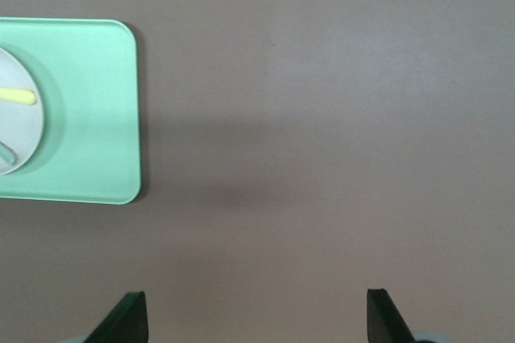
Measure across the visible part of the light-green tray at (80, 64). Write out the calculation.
Actual span ~ 26.6 cm
Opposite edges: (55, 19), (55, 199)
Apparent span = 199 - 19 = 180 px
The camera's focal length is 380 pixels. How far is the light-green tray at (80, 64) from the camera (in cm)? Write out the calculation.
Depth = focal length * actual span / apparent span = 380 * 26.6 / 180 = 56.2 cm
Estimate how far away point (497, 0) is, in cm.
48.4
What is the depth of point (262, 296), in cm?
58.3
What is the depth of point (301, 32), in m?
0.509
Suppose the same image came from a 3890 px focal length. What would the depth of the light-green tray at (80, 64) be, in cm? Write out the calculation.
Depth = focal length * actual span / apparent span = 3890 * 26.6 / 180 = 574.9 cm
